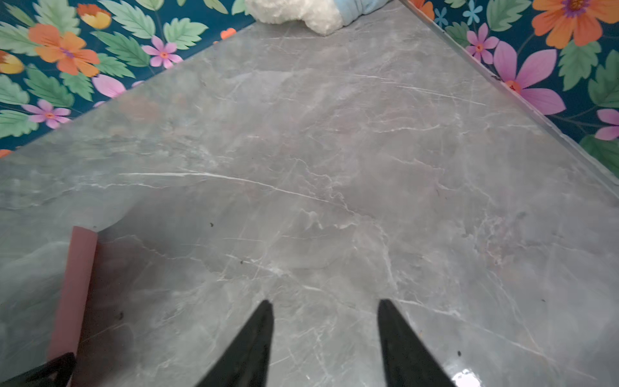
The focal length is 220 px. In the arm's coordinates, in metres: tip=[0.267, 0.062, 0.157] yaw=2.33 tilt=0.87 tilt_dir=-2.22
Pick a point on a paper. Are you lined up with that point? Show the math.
Paper: pixel (74, 284)
Going straight down, the gripper lands at: (346, 295)
Gap right in the picture ≈ -0.299 m
Gap up in the picture ≈ 0.009 m
Picture right, in the arm's axes = (cos(yaw), sin(yaw)) = (cos(2.33), sin(2.33)) = (-0.688, 0.725)
Picture up, in the arm's axes = (-sin(yaw), cos(yaw)) = (-0.725, -0.688)
Move = gap right * picture right + gap up * picture up = -0.299 * (-0.688, 0.725) + 0.009 * (-0.725, -0.688) = (0.199, -0.223) m
Goal = tip + move = (0.267, 0.062) + (0.199, -0.223) = (0.466, -0.161) m
Distance to move = sqrt(0.199^2 + (-0.223)^2) = 0.299 m
Lined up (within 0.02 m)? 0.299 >= 0.02, so no
